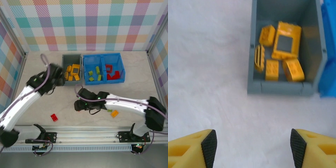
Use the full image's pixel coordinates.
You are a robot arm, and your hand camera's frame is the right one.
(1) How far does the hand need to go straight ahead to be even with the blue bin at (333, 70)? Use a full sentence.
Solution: The gripper's remaining advance to be level with the blue bin at (333, 70) is 19.7 cm.
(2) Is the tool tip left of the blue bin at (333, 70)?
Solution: yes
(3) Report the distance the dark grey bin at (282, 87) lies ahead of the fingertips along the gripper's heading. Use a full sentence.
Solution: The fingertips would come level with the dark grey bin at (282, 87) after a forward move of 20.1 cm.
